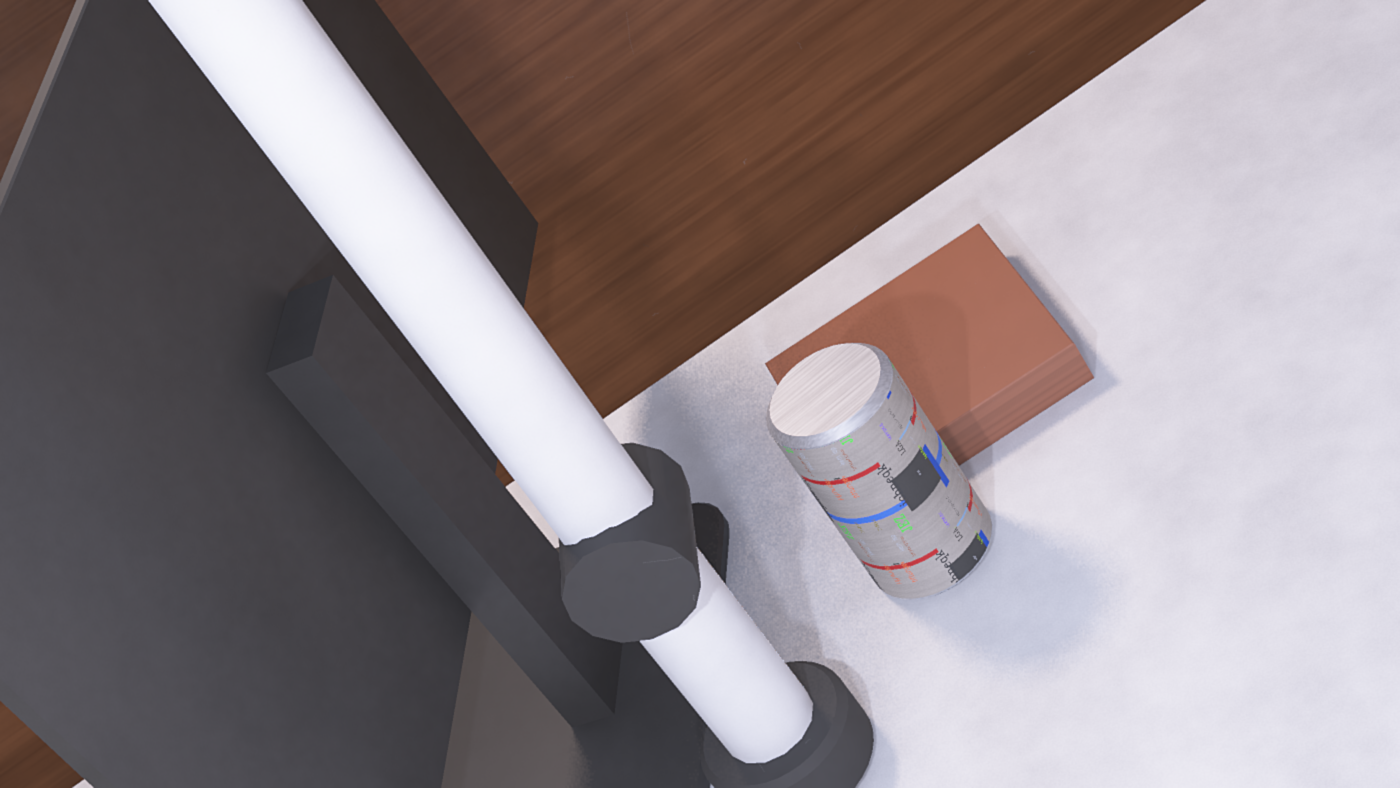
- What's the depth to the can @ (879, 470) (m)?
- roughly 1.20 m
- What's the depth to the spot at (582, 114) (m)?
- roughly 1.62 m
- What's the depth to the spot at (531, 636) (m)?
- roughly 1.26 m
- What's the depth to the spot at (585, 734) (m)?
- roughly 1.30 m
- What's the depth to the spot at (526, 234) (m)?
- roughly 1.45 m
- What's the depth to the spot at (51, 774) (m)?
- roughly 1.74 m
- I'd like to know the distance between the can @ (879, 470) and the spot at (541, 552). I need it in m.
- roughly 0.19 m
- Which is further off, the spot at (163, 266) or the spot at (541, 552)?
- the spot at (541, 552)
